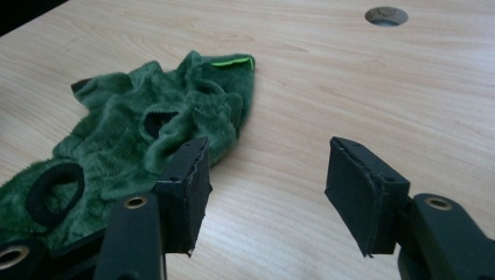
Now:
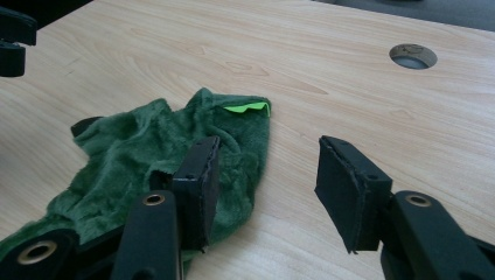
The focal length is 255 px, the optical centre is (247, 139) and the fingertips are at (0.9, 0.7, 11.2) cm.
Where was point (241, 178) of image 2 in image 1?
[226, 110]
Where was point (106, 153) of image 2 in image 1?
[105, 106]
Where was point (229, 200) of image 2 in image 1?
[215, 126]
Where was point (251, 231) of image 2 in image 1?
[238, 162]
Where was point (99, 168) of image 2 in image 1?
[99, 118]
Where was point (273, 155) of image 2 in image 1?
[257, 102]
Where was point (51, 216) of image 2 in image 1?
[56, 156]
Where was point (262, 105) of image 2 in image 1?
[245, 59]
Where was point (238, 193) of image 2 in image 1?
[223, 119]
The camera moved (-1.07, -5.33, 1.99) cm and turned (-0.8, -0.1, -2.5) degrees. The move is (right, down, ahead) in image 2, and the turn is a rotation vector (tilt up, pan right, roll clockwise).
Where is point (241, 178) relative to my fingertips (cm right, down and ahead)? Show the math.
Match in image 1: (226, 110)
Lens distortion: small
With the camera's turn undone = (226, 110) rotated by (0.8, 0.1, 2.5) degrees = (228, 106)
Parallax in y = 106 - 178 = -72 px
Pixels from centre = 106 - 139 = -33 px
Depth = (focal length · move down - pixels from centre · move ahead) / parallax = (255 · (-5.33) - (-33) · 1.99) / (-72) = (-1359.15 - (-65.67)) / (-72) = -1293.48 / (-72) = 18.0 cm
Right of the camera = (x - centre x) · depth / focal length = (241 - 247) · 18.0 / 255 = -0.4 cm
Down from the camera = (y - centre y) · depth / focal length = (178 - 139) · 18.0 / 255 = 2.8 cm
From the fingertips = (right, down, depth) - fingertips = (-0.4, 2.8, 18.0) - (0.9, 0.7, 11.2) = (-1.3, 2.1, 6.8) cm
Is that point where the fingertips would close? no
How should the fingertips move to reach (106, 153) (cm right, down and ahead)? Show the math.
Match in image 1: (105, 106)
Lens distortion: small
With the camera's turn undone = (105, 106) rotated by (0.8, 0.1, 2.5) degrees = (107, 96)
Parallax in y = 96 - 153 = -57 px
Pixels from centre = 96 - 139 = -43 px
Depth = (focal length · move down - pixels from centre · move ahead) / parallax = (255 · (-5.33) - (-43) · 1.99) / (-57) = (-1359.15 - (-85.57)) / (-57) = -1273.58 / (-57) = 22.3 cm
Right of the camera = (x - centre x) · depth / focal length = (106 - 247) · 22.3 / 255 = -12.3 cm
Down from the camera = (y - centre y) · depth / focal length = (153 - 139) · 22.3 / 255 = 1.2 cm
From the fingertips = (right, down, depth) - fingertips = (-12.3, 1.2, 22.3) - (0.9, 0.7, 11.2) = (-13.2, 0.5, 11.1) cm
Is that point where the fingertips would close? no
